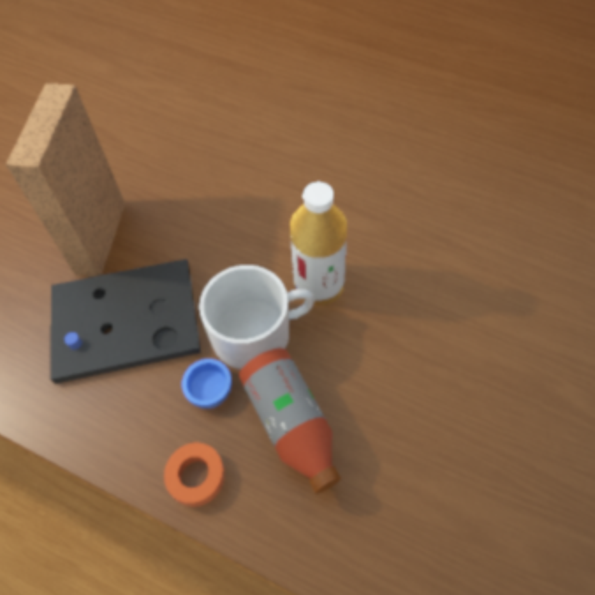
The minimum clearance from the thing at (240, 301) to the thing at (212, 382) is 0.8 cm.
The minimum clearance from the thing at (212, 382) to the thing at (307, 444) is 1.1 cm.
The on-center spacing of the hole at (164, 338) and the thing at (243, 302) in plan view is 10.0 cm.
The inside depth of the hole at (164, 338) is 0.8 cm.
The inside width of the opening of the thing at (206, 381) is 4.5 cm.
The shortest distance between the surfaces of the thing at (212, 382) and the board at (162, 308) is 2.0 cm.
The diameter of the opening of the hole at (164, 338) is 3.0 cm.
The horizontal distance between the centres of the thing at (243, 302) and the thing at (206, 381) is 8.2 cm.
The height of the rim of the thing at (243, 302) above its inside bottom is 7.6 cm.
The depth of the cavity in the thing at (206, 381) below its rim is 1.7 cm.
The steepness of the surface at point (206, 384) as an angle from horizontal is 0°.
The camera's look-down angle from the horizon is 61°.
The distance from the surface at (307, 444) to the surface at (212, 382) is 15.0 cm.
